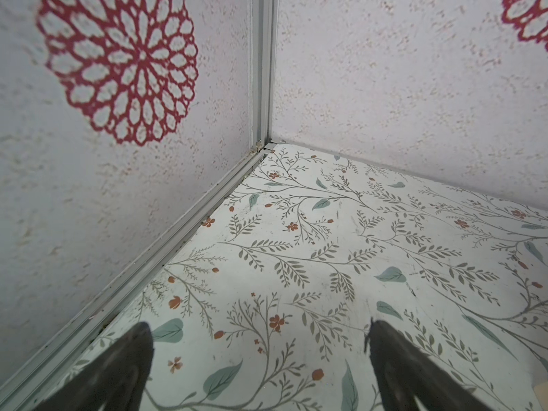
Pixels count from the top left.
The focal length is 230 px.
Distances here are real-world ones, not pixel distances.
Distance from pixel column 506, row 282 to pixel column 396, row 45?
Approximately 30.9 cm
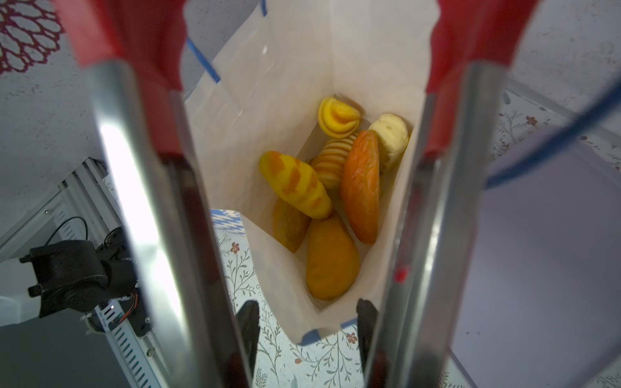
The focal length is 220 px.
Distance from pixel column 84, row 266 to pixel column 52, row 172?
Approximately 36.5 cm
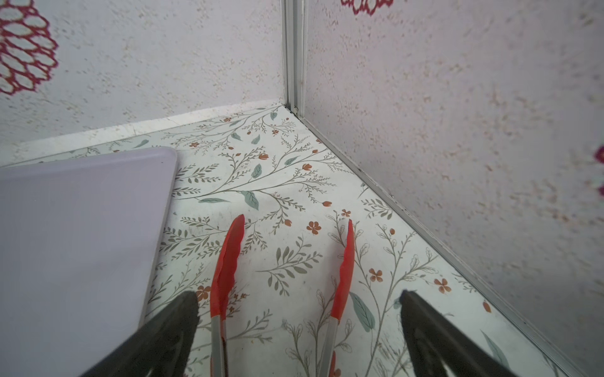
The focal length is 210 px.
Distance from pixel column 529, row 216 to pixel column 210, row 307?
Approximately 29.8 cm
